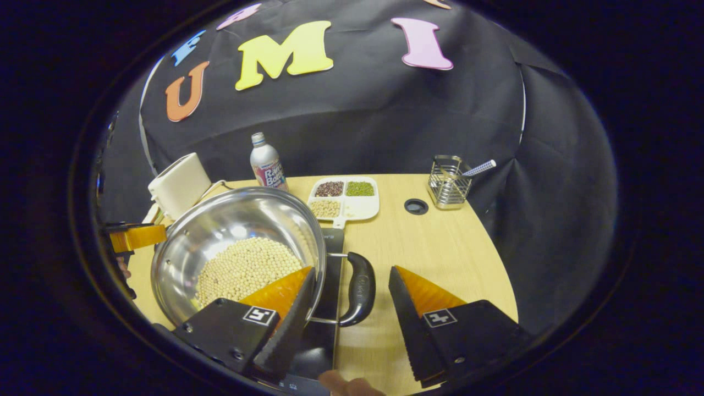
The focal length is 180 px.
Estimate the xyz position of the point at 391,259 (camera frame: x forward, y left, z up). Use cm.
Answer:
(26.8, -6.2, -10.3)

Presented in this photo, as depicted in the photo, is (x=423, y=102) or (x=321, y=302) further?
(x=423, y=102)

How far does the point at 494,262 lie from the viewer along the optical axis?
0.752 ft

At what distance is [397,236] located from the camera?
0.31 m

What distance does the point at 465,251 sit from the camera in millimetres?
262

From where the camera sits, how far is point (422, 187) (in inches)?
16.74

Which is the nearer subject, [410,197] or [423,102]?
[410,197]

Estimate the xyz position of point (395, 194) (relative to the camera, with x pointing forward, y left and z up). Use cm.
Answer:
(40.7, -10.0, 2.1)

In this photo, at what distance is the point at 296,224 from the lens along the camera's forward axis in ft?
0.69

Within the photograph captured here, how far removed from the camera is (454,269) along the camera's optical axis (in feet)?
0.78

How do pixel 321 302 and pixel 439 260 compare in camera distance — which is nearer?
pixel 321 302

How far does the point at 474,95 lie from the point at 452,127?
184 millimetres

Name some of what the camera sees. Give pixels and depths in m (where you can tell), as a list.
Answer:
- white toaster [179, 184]
- steel pot [236, 220]: 0.243 m
- wire holder [448, 181]
- black induction cooktop [324, 330]: 0.146 m
- bottle [267, 165]: 0.327 m

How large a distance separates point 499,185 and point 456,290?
0.70 m

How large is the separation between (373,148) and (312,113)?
0.24 meters

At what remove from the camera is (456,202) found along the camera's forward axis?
33.8 cm

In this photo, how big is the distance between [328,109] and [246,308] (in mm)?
581

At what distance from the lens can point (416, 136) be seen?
540mm
